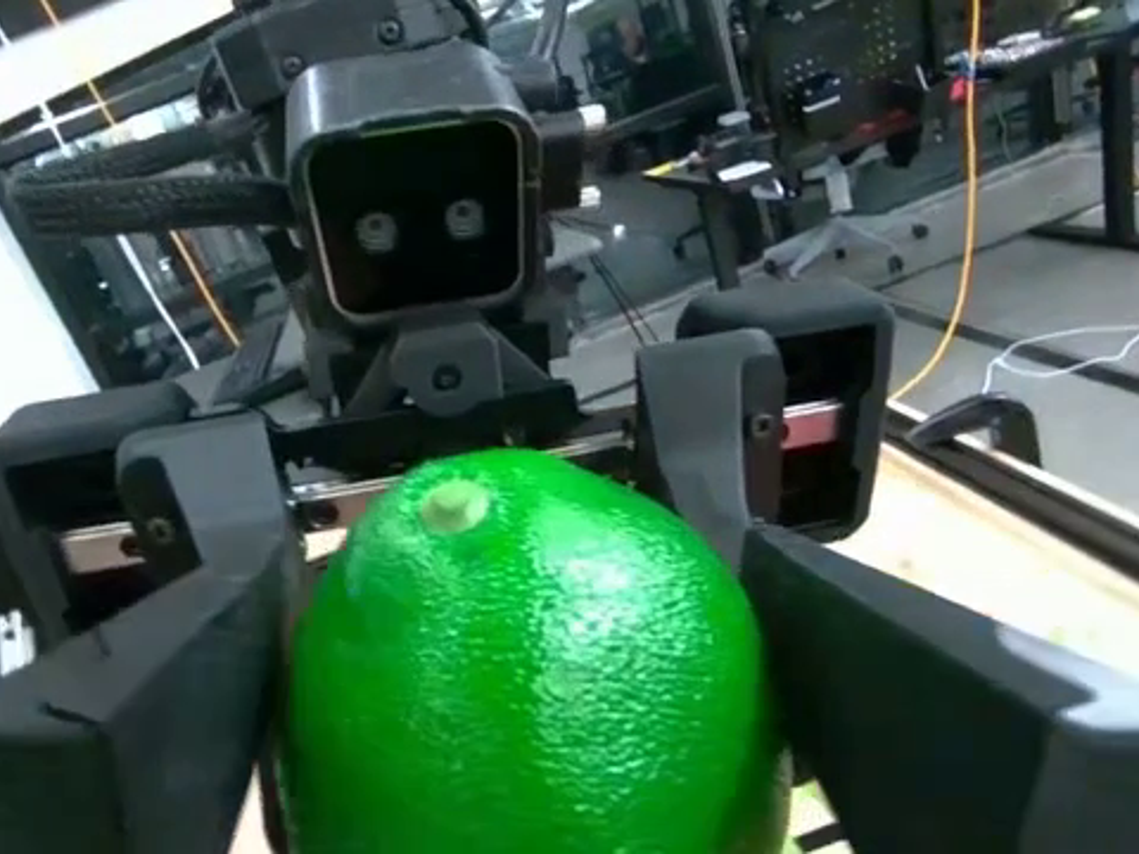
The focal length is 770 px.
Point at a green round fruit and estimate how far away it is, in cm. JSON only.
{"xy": [527, 715], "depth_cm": 7.8}
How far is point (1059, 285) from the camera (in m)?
2.555
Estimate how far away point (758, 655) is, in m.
0.091
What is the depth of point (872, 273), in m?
3.141
